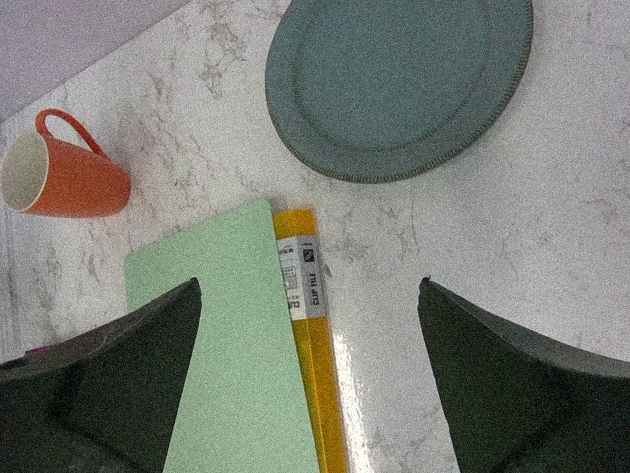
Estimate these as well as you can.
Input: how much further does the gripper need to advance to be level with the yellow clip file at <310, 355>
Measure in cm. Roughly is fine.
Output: 5 cm
